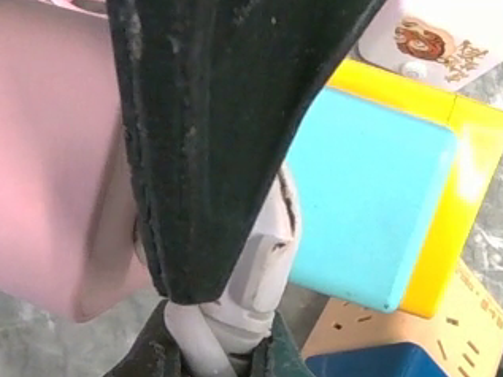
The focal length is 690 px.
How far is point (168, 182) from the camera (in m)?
0.070
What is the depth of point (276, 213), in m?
0.112
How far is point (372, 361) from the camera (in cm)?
23.1
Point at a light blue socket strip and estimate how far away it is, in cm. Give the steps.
Location: (370, 154)
Opposite edges: (325, 292), (388, 108)
Apparent size = sqrt((388 - 325)^2 + (292 - 108)^2) = 194 px
Actual size: about 3.8 cm
Distance = focal length * actual size / apparent size = 690 * 3.8 / 194 = 13.5 cm
